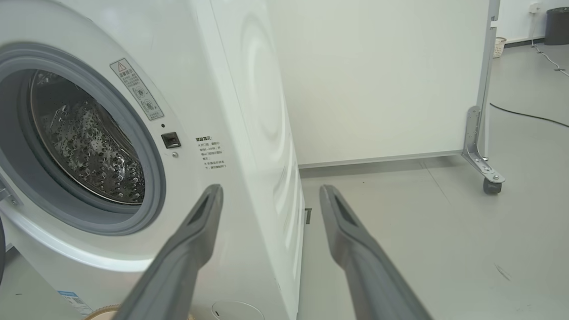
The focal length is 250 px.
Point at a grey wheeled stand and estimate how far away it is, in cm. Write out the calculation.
Position in the image: (494, 178)
Endpoints: (466, 116), (492, 193)
Size in pixels = √((492 - 466)² + (193 - 116)²) = 81 px
Physical size ≈ 24.6 cm
Distance = focal length × physical size / size in pixels = 250 × 24.6 / 81 = 75.9 cm
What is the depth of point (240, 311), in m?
0.474
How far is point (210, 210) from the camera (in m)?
0.089
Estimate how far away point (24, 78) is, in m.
0.379
